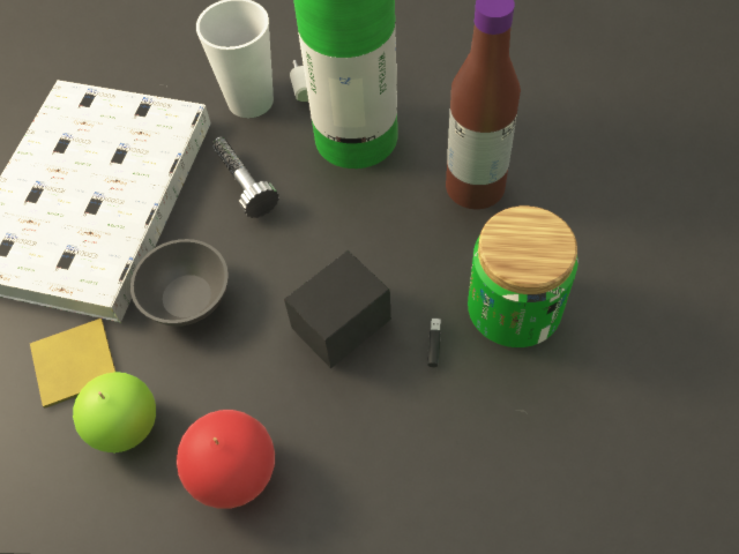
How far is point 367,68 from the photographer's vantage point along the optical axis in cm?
74.6

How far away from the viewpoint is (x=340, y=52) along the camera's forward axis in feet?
2.38

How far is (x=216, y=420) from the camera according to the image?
2.148ft

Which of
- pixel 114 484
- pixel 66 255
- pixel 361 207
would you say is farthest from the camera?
pixel 361 207

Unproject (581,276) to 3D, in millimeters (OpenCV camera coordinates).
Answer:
(199, -1, 785)

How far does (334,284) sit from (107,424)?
0.716 ft

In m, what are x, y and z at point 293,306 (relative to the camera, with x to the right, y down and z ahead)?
(-0.065, 0.025, 0.717)

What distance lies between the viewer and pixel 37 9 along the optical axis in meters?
1.01

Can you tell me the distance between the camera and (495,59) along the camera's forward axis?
26.63 inches

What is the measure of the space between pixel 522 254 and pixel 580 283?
133 millimetres

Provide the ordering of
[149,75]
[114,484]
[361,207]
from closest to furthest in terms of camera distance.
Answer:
[114,484] → [361,207] → [149,75]

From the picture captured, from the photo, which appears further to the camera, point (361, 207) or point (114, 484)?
point (361, 207)

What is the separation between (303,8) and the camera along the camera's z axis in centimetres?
70.2

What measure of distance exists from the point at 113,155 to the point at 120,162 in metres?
0.01

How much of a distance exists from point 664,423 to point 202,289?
0.43m

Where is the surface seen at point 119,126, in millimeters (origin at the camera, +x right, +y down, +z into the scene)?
(-259, -156, 867)

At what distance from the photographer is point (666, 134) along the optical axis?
0.87 metres

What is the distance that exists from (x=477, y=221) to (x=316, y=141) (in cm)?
18.7

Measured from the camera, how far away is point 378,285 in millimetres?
724

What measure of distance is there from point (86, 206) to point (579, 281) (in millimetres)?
480

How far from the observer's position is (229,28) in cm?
86.4
